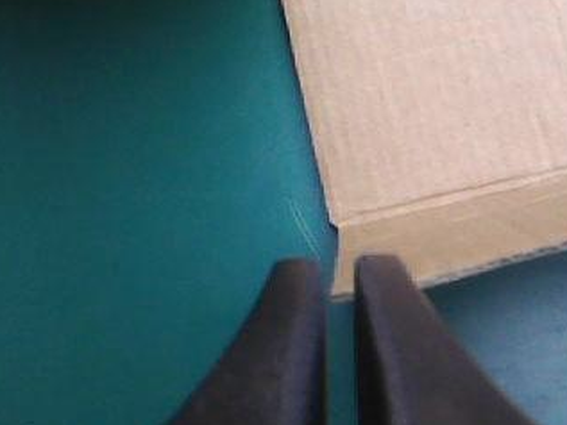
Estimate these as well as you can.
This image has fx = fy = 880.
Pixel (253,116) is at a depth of 26 centimetres.
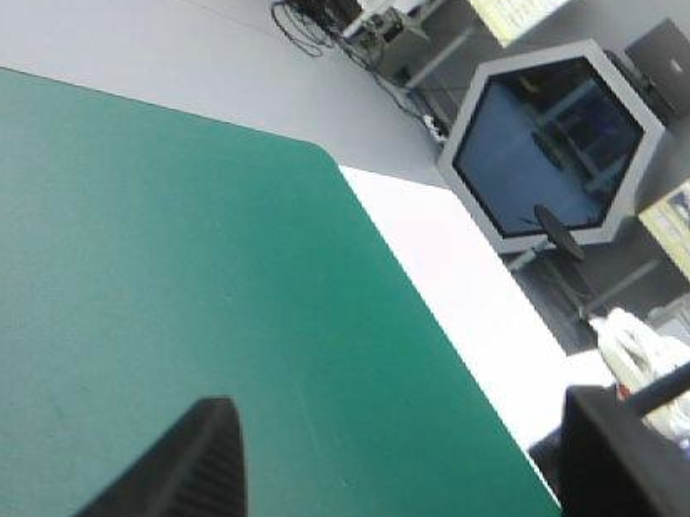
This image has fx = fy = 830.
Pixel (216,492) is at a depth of 11 centimetres.
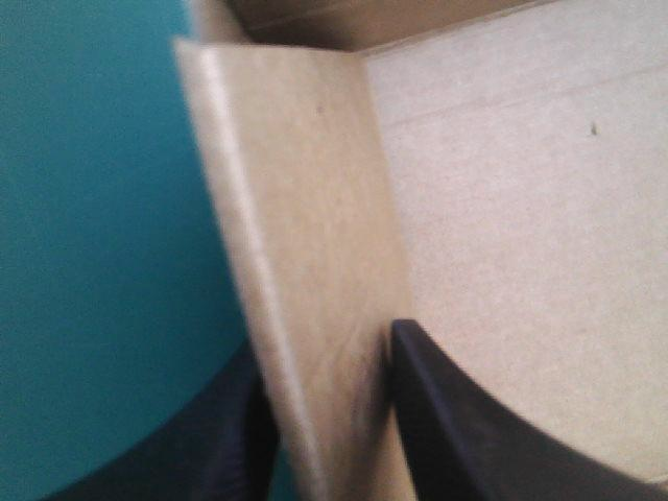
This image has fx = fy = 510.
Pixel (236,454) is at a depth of 7 centimetres.
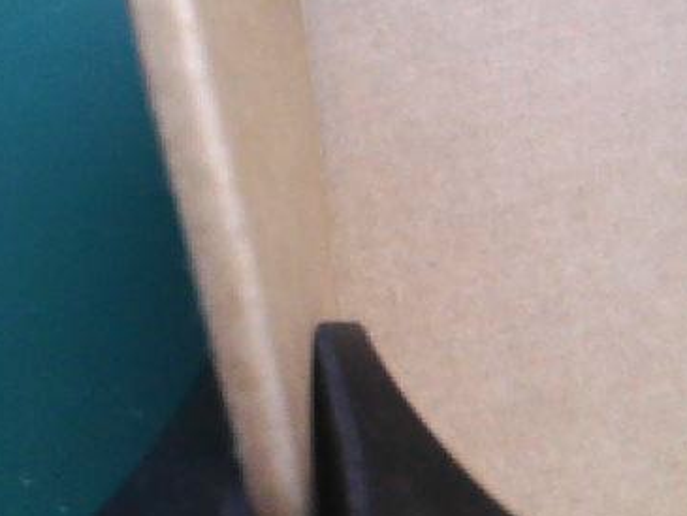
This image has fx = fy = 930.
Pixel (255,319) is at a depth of 8 centimetres.
